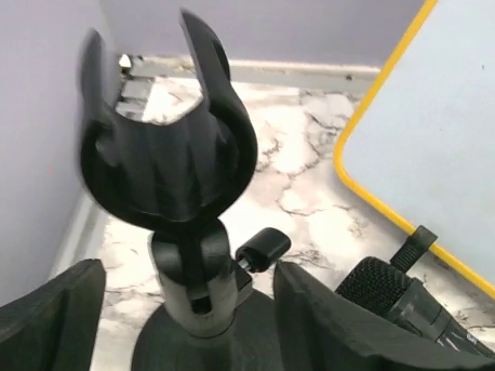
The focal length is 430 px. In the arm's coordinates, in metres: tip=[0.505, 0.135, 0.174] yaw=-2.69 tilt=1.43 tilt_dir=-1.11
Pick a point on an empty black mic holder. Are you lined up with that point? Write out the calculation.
Empty black mic holder: pixel (182, 159)
Going straight down, the gripper lands at: (187, 272)
Gap right in the image ≈ 0.004 m
Gap up in the image ≈ 0.005 m
Image right, in the arm's axes = (cos(yaw), sin(yaw)) = (cos(-2.69), sin(-2.69)) = (-0.900, -0.436)
Image up, in the arm's axes = (-sin(yaw), cos(yaw)) = (0.436, -0.900)
Move = gap right * image right + gap up * image up = 0.004 * (-0.900, -0.436) + 0.005 * (0.436, -0.900) = (-0.001, -0.006) m
New position = tip + move = (0.505, 0.135) + (-0.001, -0.006) = (0.504, 0.129) m
Distance to move = sqrt((-0.001)^2 + (-0.006)^2) = 0.006 m
Lined up (within 0.02 m)? 0.006 < 0.02, so yes
